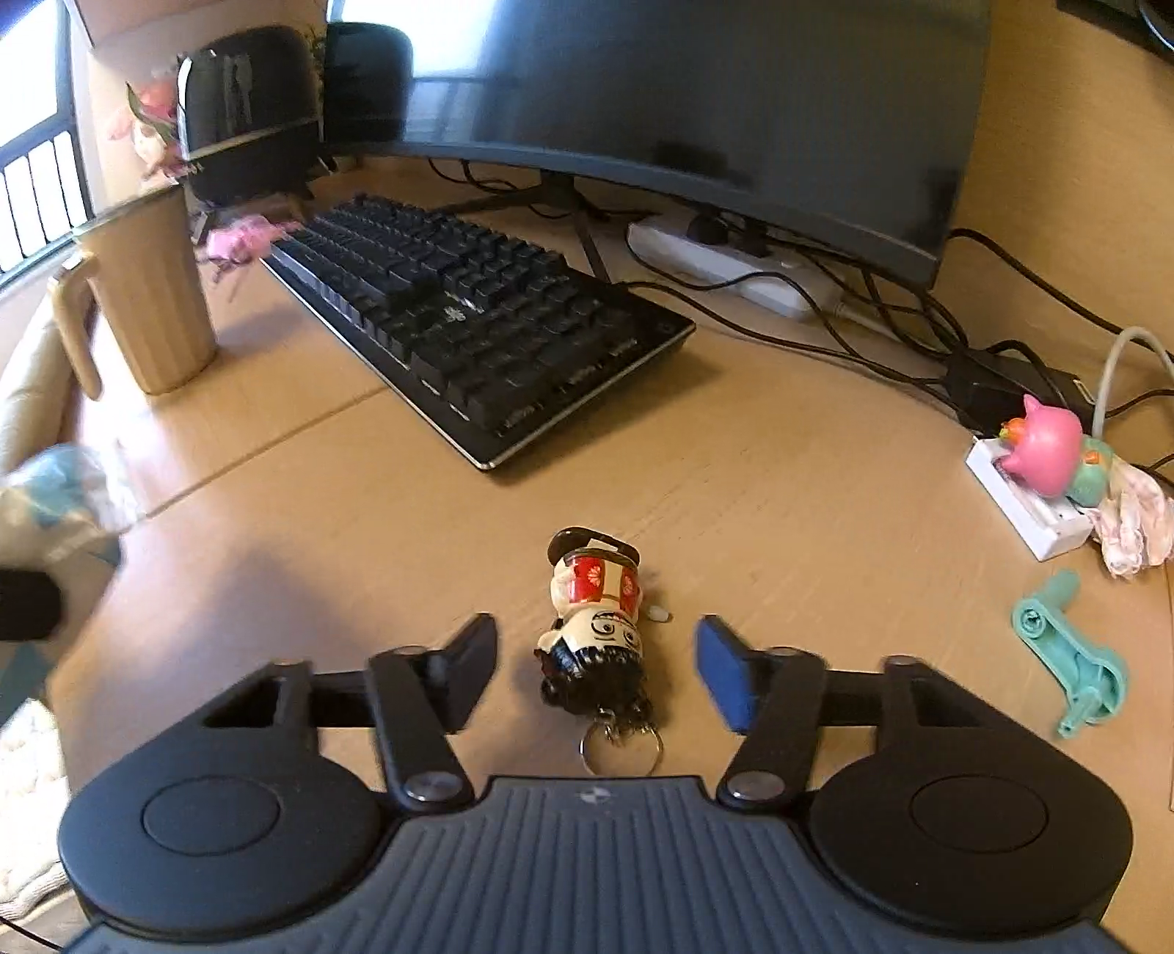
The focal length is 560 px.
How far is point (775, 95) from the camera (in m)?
0.218
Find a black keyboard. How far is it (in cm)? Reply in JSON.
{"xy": [470, 323], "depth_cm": 27.2}
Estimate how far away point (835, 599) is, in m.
0.199
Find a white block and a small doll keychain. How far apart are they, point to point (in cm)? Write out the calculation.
White block: pixel (1041, 519), depth ~ 21.3 cm
Small doll keychain: pixel (595, 617), depth ~ 16.1 cm
Gap across the image ~ 22.9 cm
Depth gap = 21.3 - 16.1 = 5.2 cm
Distance = sqrt(gap across the image**2 + depth gap**2) = sqrt(22.9**2 + 5.2**2) = 23.5 cm
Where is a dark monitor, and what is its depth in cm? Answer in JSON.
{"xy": [734, 111], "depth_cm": 23.9}
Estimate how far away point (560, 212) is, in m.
0.495
